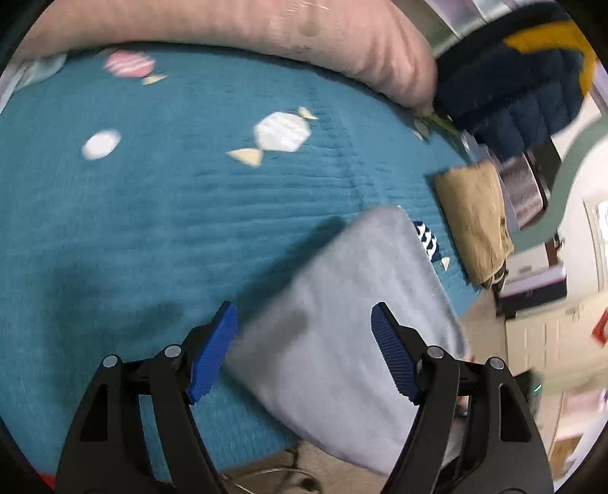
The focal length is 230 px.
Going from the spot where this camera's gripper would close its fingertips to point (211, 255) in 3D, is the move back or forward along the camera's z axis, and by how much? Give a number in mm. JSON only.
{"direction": "forward", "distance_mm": 64}

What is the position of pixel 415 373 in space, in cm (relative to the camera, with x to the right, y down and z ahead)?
(3.8, 4.4, 6.5)

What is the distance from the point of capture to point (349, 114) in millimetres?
383

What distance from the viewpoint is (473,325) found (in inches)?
51.83

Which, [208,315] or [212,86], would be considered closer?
[208,315]

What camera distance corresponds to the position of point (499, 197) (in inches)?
16.51

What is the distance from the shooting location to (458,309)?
0.38m

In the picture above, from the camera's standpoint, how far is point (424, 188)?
433 mm

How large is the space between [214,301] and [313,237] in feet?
0.41

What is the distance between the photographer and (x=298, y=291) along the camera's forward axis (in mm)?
180

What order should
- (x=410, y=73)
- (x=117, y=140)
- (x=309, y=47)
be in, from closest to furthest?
(x=117, y=140)
(x=309, y=47)
(x=410, y=73)

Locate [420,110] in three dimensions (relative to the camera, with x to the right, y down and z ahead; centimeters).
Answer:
(32.1, -37.3, 50.7)

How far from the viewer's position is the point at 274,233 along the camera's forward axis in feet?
0.77

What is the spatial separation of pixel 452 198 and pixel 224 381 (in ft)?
1.64

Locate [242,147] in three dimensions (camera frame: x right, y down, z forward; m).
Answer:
(-0.071, -0.114, 0.246)

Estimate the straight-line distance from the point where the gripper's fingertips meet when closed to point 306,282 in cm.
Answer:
5.4

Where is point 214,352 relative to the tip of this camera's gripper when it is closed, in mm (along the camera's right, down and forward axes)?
(-35, 8, -49)

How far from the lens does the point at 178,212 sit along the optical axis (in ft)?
0.62

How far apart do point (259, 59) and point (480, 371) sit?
1.600 ft

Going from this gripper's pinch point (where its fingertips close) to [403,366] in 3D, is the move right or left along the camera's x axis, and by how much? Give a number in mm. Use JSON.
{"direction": "right", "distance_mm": 38}

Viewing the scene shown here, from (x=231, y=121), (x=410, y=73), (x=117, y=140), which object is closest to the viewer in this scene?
(x=117, y=140)

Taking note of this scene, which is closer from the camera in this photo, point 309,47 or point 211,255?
point 211,255

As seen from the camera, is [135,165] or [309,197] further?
[309,197]

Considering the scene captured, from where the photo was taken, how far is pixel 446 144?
66.1cm

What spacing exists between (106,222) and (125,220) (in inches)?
0.78

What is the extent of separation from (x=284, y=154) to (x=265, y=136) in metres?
0.04

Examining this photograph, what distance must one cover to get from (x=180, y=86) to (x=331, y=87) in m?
0.29
